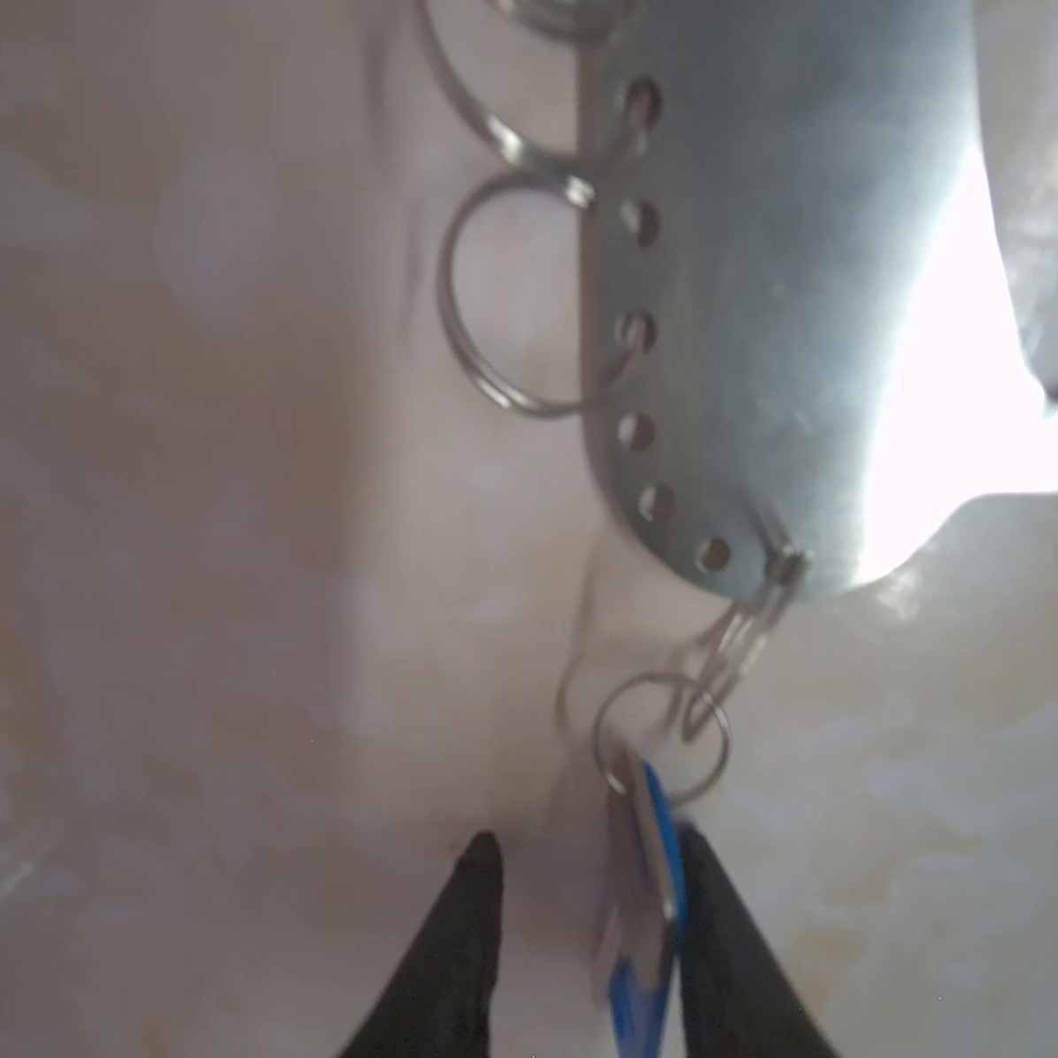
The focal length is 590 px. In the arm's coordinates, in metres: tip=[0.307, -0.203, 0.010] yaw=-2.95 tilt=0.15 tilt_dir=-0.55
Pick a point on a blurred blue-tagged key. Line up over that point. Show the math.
Blurred blue-tagged key: pixel (645, 880)
Spot straight below the gripper: (581, 846)
Offset right in the image ≈ 0.010 m
Offset up in the image ≈ 0.009 m (measured parallel to the ground, though from here the point appears below the landing spot)
Image right, in the arm's axes = (cos(yaw), sin(yaw)) = (cos(-2.95), sin(-2.95)) = (-0.982, -0.190)
Image up, in the arm's axes = (-sin(yaw), cos(yaw)) = (0.190, -0.982)
Move = offset right × image right + offset up × image up = 0.010 × (-0.982, -0.190) + 0.009 × (0.190, -0.982) = (-0.008, -0.011) m
New position = tip + move = (0.307, -0.203) + (-0.008, -0.011) = (0.299, -0.214) m
Distance to move = √((-0.008)² + (-0.011)²) = 0.014 m
Lined up before the move (within 0.02 m)? 0.014 < 0.02, so yes
